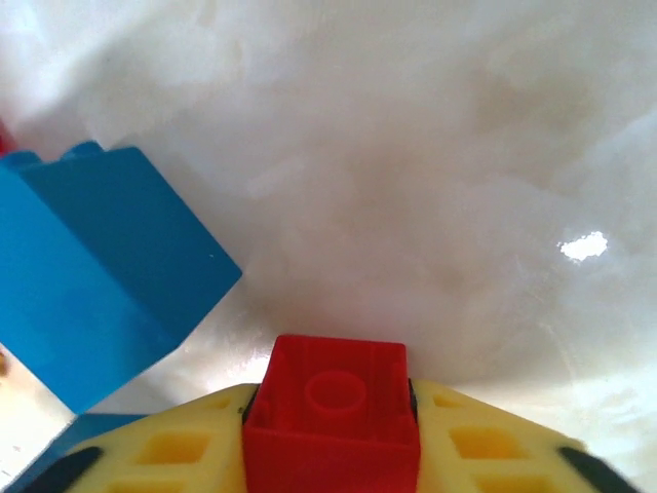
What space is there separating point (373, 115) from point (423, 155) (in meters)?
0.013

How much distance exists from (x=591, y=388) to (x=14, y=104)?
0.149 meters

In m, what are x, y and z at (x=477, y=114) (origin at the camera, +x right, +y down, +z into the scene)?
(0.028, -0.026, 0.076)

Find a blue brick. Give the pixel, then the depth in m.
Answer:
(104, 267), 0.066 m

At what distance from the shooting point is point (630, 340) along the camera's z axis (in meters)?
0.087

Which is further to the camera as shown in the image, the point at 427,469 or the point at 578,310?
the point at 578,310

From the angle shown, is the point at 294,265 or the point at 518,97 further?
the point at 294,265

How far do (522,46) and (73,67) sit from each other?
0.091 metres

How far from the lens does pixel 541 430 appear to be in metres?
0.067

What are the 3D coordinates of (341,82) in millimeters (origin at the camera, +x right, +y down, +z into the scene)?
(2, -33, 79)

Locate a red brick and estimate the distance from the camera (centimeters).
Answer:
(331,394), 8.2 centimeters

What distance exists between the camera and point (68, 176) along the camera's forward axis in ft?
0.227

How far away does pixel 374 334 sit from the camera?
98 millimetres

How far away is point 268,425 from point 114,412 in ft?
0.241

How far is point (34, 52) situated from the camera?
87 mm

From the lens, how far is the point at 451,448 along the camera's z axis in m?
0.062

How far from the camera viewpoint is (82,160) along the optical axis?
0.242 feet

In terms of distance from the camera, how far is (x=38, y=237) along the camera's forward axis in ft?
0.215
